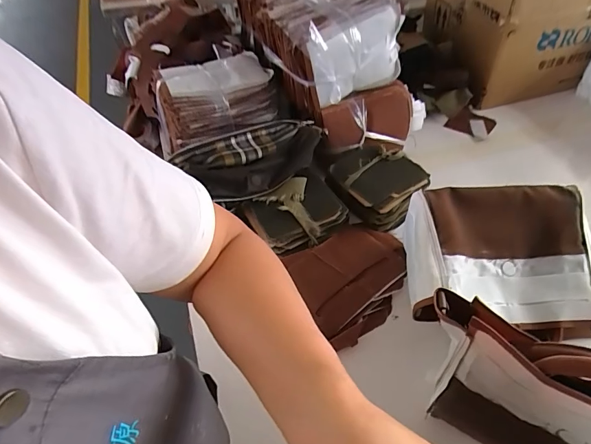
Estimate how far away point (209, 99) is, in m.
0.665
